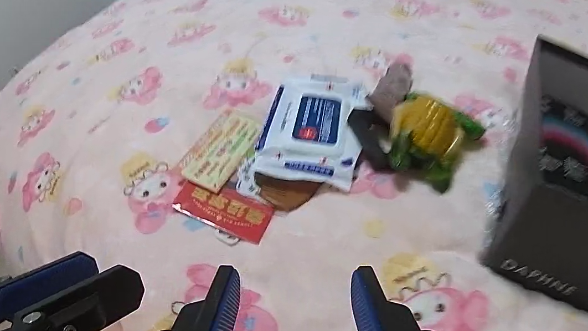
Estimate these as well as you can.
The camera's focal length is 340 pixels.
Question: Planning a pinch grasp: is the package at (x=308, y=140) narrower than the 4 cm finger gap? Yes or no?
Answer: No.

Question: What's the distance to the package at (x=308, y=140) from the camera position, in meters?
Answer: 0.330 m.

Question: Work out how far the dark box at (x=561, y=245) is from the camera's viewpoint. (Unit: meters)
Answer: 0.179 m.

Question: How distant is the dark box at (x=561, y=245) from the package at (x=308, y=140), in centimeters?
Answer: 24.2 cm.

